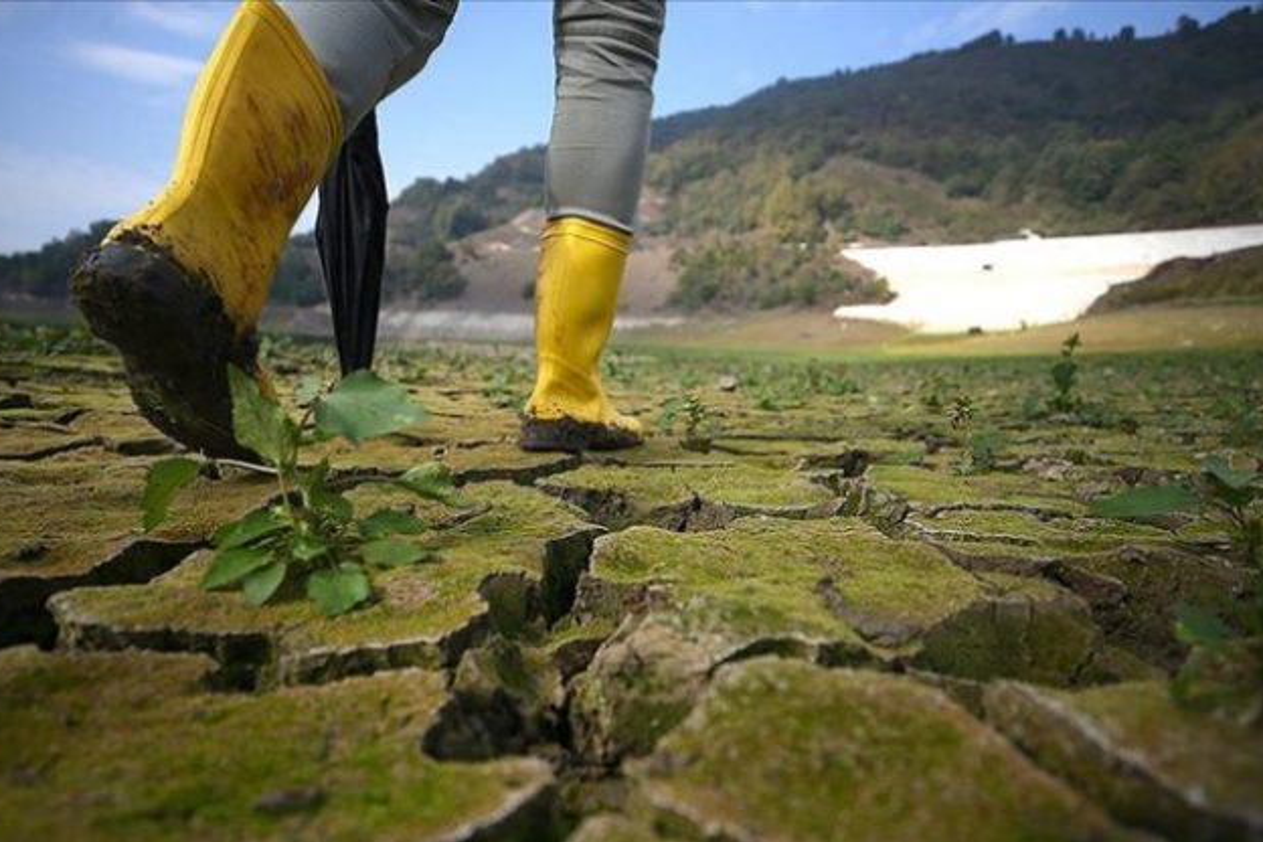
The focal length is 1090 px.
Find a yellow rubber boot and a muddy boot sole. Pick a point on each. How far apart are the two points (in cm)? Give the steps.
Yellow rubber boot: pixel (575, 341), depth ~ 139.8 cm
Muddy boot sole: pixel (166, 343), depth ~ 92.2 cm
Difference across the image ~ 34.7 cm
Depth difference = 139.8 - 92.2 = 47.6 cm
Distance = sqrt(difference across the image**2 + depth difference**2) = sqrt(34.7**2 + 47.6**2) = 58.9 cm
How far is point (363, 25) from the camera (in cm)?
107.7
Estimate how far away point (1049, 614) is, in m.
0.768
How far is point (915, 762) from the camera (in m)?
0.542
